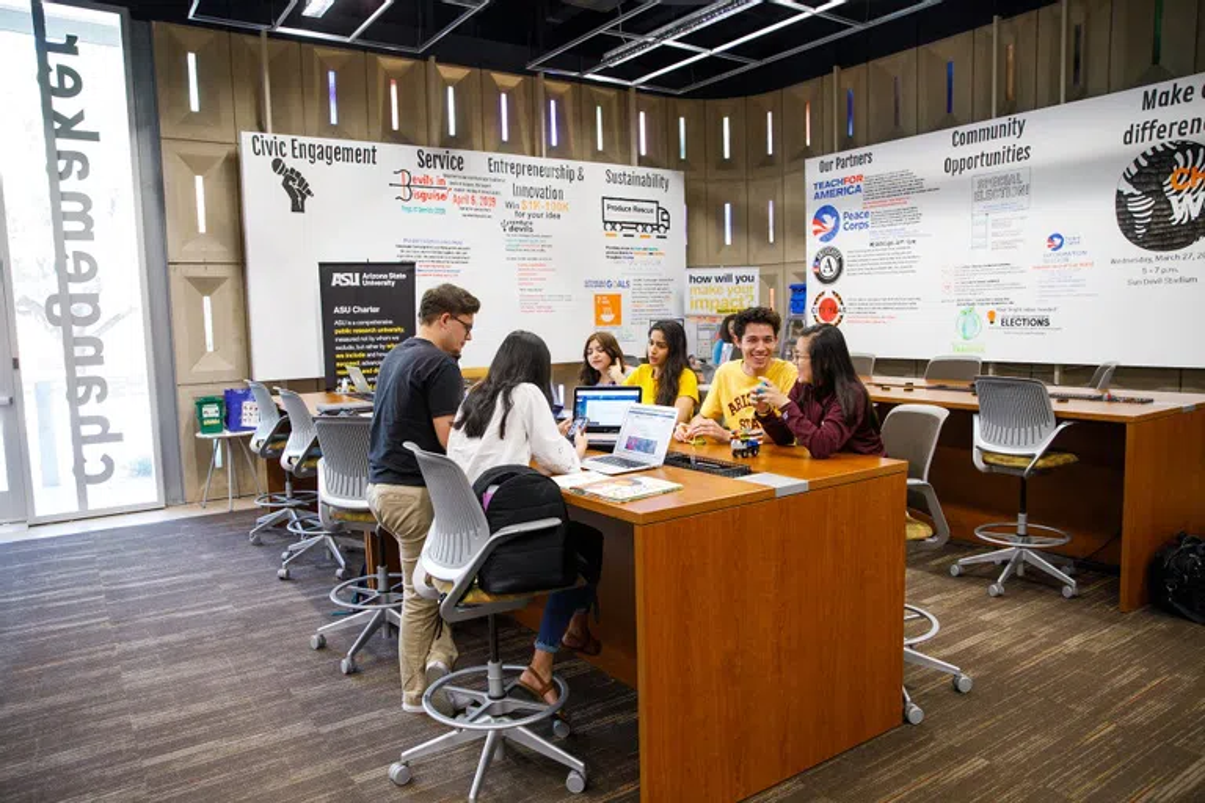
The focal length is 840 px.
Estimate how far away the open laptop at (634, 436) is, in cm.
316.8
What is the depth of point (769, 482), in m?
2.65
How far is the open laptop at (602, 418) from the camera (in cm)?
388.9
